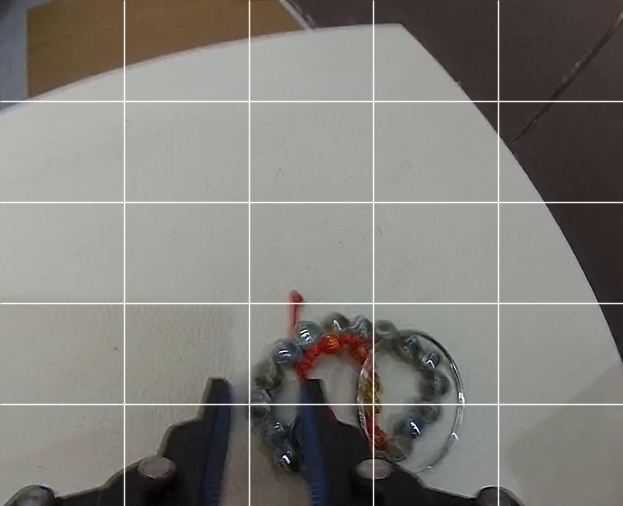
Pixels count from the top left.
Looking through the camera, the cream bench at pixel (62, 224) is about 12.9 cm away.
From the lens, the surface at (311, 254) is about 14.8 cm away.
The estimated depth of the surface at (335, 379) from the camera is 13.1 cm.
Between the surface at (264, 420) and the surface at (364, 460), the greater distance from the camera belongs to the surface at (264, 420).
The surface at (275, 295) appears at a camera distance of 13.8 cm.
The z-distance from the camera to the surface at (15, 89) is 66.3 cm.
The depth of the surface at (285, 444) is 11.6 cm.
